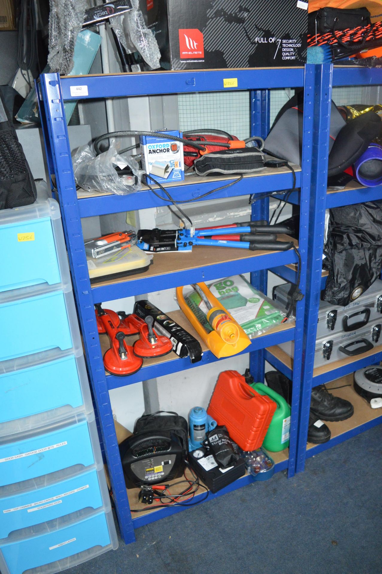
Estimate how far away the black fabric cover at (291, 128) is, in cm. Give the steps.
Edge pixels: (332, 101), (300, 164)
Real size parallel to the image plane ≈ 26.8 cm
Size in the image = √((332 - 300)² + (164 - 101)²) = 71 px
Focal length ≈ 430 px
Depth = focal length · real size / size in the image = 430 · 26.8 / 71 = 162.3 cm
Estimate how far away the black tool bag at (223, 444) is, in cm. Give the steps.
Edge pixels: (209, 431), (234, 465)
Real size parallel to the image plane ≈ 17.9 cm
Size in the image = √((234 - 209)² + (465 - 431)²) = 42 px
Depth = focal length · real size / size in the image = 430 · 17.9 / 42 = 183.3 cm
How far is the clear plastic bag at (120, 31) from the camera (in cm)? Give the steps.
Edge pixels: (118, 15), (127, 53)
Real size parallel to the image plane ≈ 11.5 cm
Size in the image = √((127 - 118)² + (53 - 15)²) = 39 px
Depth = focal length · real size / size in the image = 430 · 11.5 / 39 = 126.8 cm
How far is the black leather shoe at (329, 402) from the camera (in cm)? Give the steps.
Edge pixels: (311, 389), (352, 415)
Real size parallel to the image plane ≈ 24.2 cm
Size in the image = √((352 - 311)² + (415 - 389)²) = 49 px
Depth = focal length · real size / size in the image = 430 · 24.2 / 49 = 212.4 cm
